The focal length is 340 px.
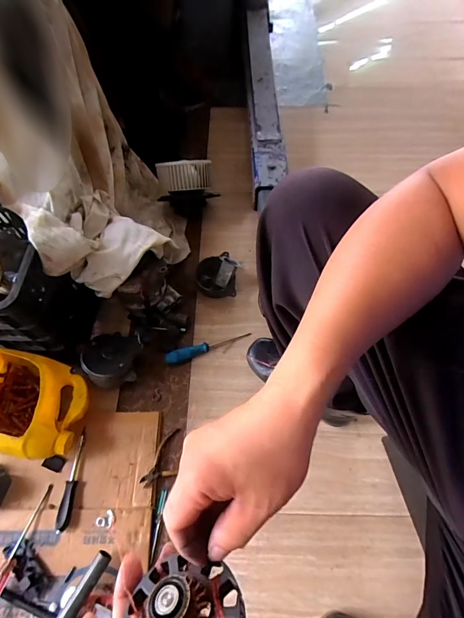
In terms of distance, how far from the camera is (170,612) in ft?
0.656

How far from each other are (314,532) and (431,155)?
45.17 inches

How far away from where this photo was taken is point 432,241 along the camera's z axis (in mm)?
264

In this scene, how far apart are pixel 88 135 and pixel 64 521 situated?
741 millimetres

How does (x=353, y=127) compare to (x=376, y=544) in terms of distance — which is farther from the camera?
(x=353, y=127)

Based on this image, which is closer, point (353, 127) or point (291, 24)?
point (353, 127)

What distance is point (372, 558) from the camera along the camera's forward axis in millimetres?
601

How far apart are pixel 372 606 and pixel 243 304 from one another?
60.3cm

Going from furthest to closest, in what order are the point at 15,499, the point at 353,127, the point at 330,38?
the point at 330,38, the point at 353,127, the point at 15,499

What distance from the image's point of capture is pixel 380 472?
66.5 centimetres

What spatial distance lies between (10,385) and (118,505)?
0.329 metres

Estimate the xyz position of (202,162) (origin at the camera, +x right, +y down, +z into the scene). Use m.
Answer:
(-0.071, -0.352, 0.822)

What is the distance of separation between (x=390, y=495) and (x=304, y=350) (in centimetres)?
56.8

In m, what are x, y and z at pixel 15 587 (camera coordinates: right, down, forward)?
(-0.367, 0.472, 0.580)

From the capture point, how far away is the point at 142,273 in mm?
682

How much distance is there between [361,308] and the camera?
26.0 cm

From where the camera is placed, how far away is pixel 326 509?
0.636 meters

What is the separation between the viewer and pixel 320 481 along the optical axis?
66.2 centimetres

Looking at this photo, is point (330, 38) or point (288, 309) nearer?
point (288, 309)

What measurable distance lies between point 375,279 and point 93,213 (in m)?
0.550

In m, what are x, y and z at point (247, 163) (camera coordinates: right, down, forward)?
(0.050, -0.459, 1.081)

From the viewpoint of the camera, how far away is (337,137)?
3.620 feet

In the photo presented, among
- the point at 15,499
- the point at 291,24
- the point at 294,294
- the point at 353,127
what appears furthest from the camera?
the point at 291,24
